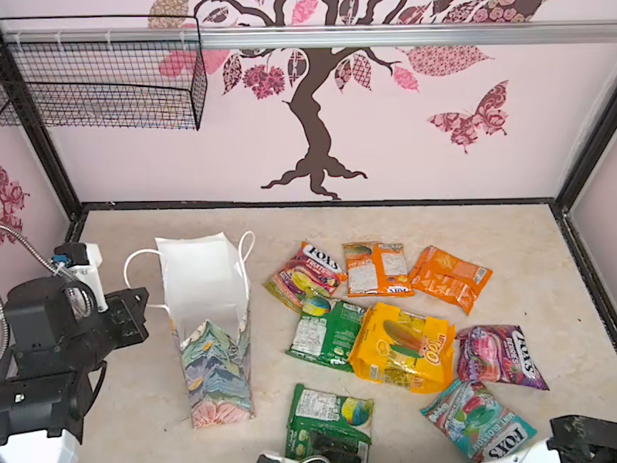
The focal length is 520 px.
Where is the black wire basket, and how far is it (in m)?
(138, 80), 0.810 m
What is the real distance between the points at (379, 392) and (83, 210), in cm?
80.3
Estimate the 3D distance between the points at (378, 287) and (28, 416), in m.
0.698
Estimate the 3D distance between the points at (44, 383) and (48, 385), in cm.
0.7
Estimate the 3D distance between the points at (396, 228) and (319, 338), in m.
0.364
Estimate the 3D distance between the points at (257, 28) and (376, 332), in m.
0.597
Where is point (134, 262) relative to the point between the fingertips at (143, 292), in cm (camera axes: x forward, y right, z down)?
-3.7, -0.1, -4.3
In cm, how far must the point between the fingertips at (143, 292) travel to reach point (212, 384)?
19.3
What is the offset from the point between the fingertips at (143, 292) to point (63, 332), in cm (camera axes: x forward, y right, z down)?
-19.4, -2.5, 2.8
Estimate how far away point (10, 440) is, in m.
0.471
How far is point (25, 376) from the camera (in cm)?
53.5
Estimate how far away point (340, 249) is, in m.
1.152
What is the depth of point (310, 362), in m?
0.947
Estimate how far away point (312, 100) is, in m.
1.081
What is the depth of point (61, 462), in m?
0.473
